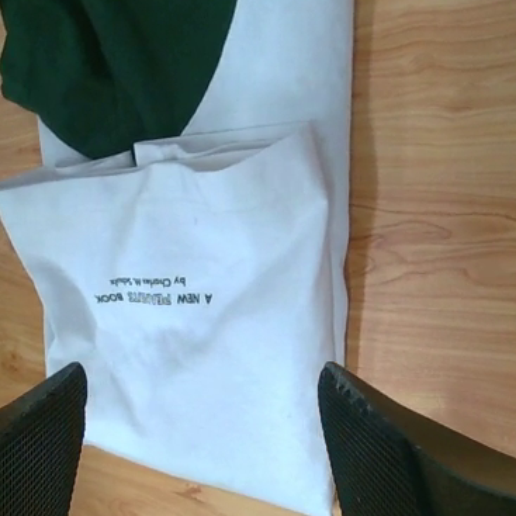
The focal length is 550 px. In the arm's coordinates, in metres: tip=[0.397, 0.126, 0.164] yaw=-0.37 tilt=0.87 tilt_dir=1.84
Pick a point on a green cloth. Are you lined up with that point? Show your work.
Green cloth: pixel (111, 48)
Spot straight below the gripper: (380, 293)
Error right in the picture ≈ -0.138 m
Error up in the picture ≈ 0.124 m
Picture right, in the arm's axes = (cos(yaw), sin(yaw)) = (cos(-0.37), sin(-0.37)) = (0.932, -0.362)
Picture up, in the arm's axes = (-sin(yaw), cos(yaw)) = (0.362, 0.932)
Move = error right · picture right + error up · picture up = -0.138 · (0.932, -0.362) + 0.124 · (0.362, 0.932) = (-0.084, 0.166) m
New position = tip + move = (0.397, 0.126) + (-0.084, 0.166) = (0.313, 0.292) m
Distance to move = √((-0.084)² + 0.166²) = 0.186 m
Lined up (within 0.02 m)? 0.186 ≥ 0.02, so no
